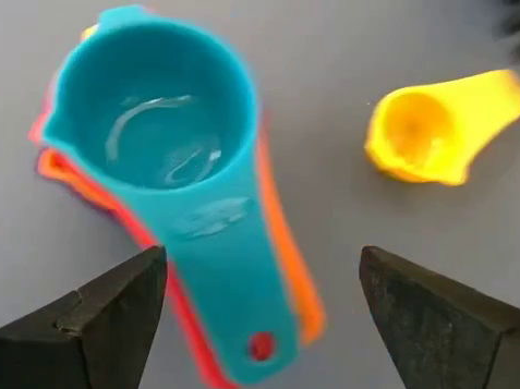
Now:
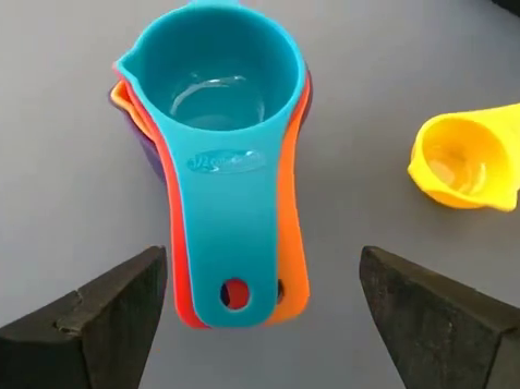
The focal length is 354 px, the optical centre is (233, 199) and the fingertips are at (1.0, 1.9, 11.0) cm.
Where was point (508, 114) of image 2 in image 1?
[461, 88]
